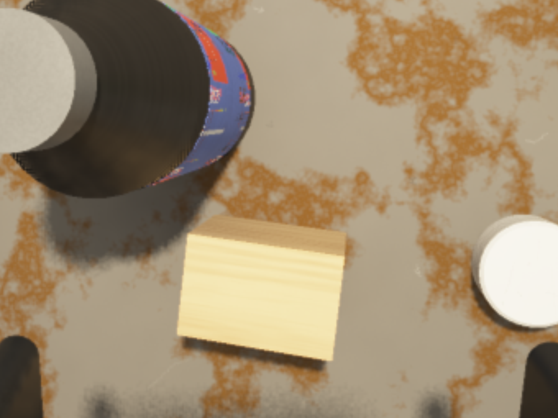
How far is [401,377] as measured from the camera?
0.314 metres

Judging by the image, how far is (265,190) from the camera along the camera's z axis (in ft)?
1.016

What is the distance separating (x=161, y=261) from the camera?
318mm

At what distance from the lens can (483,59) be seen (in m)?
0.294

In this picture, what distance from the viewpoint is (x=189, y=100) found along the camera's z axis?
0.190 meters

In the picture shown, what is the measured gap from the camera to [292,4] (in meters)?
0.299

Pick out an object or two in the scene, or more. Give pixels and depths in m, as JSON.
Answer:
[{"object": "bottle", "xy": [122, 92], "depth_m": 0.169}, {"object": "cylinder", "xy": [532, 271], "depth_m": 0.282}, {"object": "block", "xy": [263, 286], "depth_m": 0.261}]

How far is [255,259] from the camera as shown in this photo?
260 millimetres

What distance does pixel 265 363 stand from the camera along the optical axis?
31.9 centimetres
